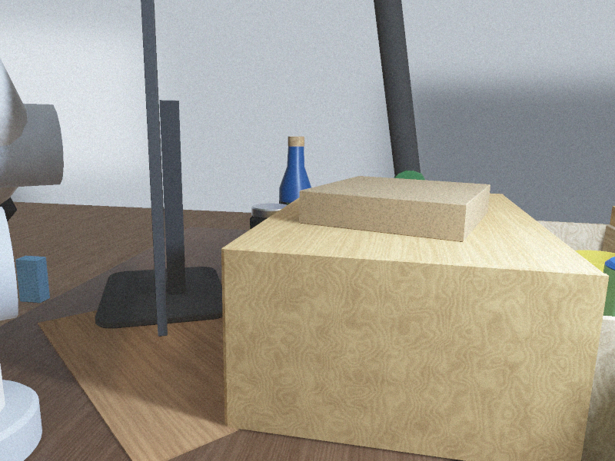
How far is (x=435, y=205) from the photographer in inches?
17.14

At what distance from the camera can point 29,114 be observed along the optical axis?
1.615 ft

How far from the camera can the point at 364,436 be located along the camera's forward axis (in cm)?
40.1

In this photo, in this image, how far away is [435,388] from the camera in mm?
381

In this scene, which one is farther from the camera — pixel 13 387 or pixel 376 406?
pixel 13 387

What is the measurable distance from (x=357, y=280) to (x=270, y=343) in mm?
90

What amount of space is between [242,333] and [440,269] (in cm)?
16.4

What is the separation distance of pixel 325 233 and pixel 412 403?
6.42 inches

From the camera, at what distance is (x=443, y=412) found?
1.258 feet

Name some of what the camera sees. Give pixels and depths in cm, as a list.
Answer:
- box [397,207]: 45.1 cm
- monitor [137,287]: 74.2 cm

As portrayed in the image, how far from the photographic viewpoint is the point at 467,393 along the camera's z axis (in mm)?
376

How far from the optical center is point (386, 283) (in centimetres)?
37.1

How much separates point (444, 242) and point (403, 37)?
0.605 meters

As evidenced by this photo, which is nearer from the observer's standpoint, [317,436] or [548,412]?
[548,412]

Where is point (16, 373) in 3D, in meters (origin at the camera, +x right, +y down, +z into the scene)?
(-0.298, 0.147, 0.511)

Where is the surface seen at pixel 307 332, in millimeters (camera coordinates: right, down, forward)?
(0, 80, 392)

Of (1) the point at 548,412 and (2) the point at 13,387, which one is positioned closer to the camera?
(1) the point at 548,412

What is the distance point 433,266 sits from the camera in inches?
14.24
